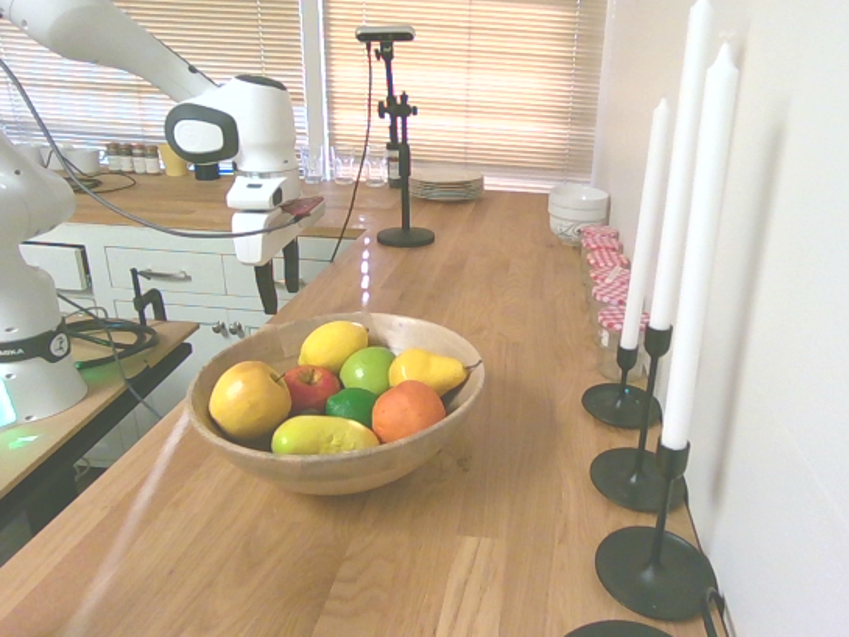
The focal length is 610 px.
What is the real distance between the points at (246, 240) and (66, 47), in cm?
35.3
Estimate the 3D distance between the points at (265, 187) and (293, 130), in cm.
9.6
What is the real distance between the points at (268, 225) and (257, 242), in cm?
4.6
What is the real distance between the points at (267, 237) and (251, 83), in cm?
21.5
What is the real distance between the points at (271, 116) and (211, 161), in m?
0.112
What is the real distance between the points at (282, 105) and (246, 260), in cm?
22.7
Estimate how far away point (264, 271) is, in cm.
91.3
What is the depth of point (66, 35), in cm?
81.5
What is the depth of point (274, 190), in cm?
87.0
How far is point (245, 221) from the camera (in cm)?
85.2
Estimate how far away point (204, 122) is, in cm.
84.2
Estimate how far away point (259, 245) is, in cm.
85.7
